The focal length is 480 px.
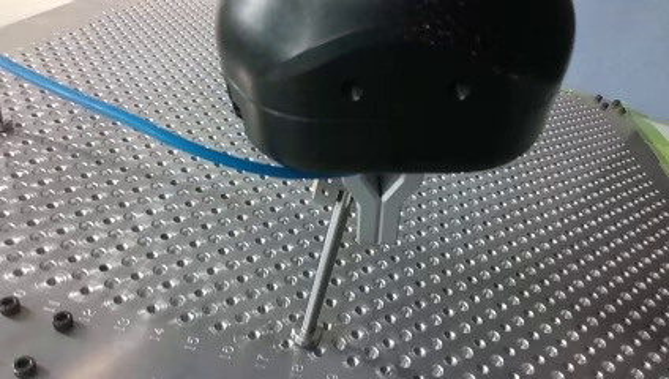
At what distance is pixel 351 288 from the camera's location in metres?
0.328

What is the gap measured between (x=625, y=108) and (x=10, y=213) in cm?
86.4

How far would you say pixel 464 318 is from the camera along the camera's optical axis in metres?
0.328

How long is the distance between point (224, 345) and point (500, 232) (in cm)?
26.4

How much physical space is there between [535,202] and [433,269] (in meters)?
0.178

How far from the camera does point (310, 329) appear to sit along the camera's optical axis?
277mm

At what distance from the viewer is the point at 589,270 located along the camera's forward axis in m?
0.406

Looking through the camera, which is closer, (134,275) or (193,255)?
(134,275)

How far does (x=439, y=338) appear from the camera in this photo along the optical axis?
0.309 meters

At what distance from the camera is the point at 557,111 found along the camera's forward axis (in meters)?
0.715

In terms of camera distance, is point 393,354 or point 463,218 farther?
point 463,218

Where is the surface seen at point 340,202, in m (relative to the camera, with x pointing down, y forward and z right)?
(0.001, 0.225, 0.001)

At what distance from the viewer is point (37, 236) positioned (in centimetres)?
30.7

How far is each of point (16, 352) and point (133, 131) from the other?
0.751 feet

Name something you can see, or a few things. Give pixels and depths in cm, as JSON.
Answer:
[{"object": "post", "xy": [324, 267], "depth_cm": 25.1}]

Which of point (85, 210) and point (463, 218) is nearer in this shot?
point (85, 210)

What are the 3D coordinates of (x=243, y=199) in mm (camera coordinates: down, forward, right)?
(-1, 380, -75)

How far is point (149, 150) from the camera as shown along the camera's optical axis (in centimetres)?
40.4
